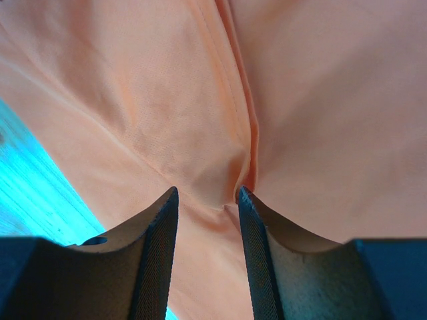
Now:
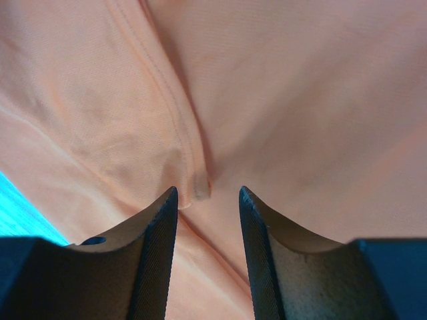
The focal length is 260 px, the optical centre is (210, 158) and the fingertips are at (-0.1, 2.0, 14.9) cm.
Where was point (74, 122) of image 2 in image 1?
[139, 117]
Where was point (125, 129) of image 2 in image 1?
[189, 125]
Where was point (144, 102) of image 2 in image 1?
[211, 98]
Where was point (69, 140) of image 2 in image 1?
[132, 135]
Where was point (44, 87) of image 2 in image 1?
[112, 82]
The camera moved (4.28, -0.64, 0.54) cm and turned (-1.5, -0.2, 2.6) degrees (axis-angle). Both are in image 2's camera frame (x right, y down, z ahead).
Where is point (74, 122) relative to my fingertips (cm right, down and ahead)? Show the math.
In image 1: (139, 117)
Lens distortion: small
Without the rotation = (139, 117) rotated by (1.5, 0.2, -2.6) degrees = (138, 113)
Shift in x = 138 - 74 = 64 px
Pixels from centre = 138 - 210 = -72 px
Depth = (focal length * move right - pixels from centre * move ahead) / shift = (260 * 4.28 - (-72) * 0.54) / 64 = (1112.8 - (-38.88)) / 64 = 1151.68 / 64 = 18.0 cm
Right of the camera = (x - centre x) * depth / focal length = (74 - 210) * 18.0 / 260 = -9.4 cm
Down from the camera = (y - centre y) * depth / focal length = (122 - 158) * 18.0 / 260 = -2.5 cm
From the fingertips = (right, down, depth) - fingertips = (-9.4, -2.5, 18.0) - (-0.1, 2.0, 14.9) = (-9.3, -4.5, 3.1) cm
Between the fingers? no
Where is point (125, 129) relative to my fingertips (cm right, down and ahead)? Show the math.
In image 1: (189, 125)
Lens distortion: small
Without the rotation = (189, 125) rotated by (1.5, 0.2, -2.6) degrees = (188, 119)
Shift in x = 188 - 125 = 63 px
Pixels from centre = 188 - 210 = -22 px
Depth = (focal length * move right - pixels from centre * move ahead) / shift = (260 * 4.28 - (-22) * 0.54) / 63 = (1112.8 - (-11.88)) / 63 = 1124.68 / 63 = 17.9 cm
Right of the camera = (x - centre x) * depth / focal length = (125 - 210) * 17.9 / 260 = -5.9 cm
Down from the camera = (y - centre y) * depth / focal length = (129 - 158) * 17.9 / 260 = -2.0 cm
From the fingertips = (right, down, depth) - fingertips = (-5.9, -2.0, 17.9) - (-0.1, 2.0, 14.9) = (-5.8, -4.0, 3.0) cm
Between the fingers? no
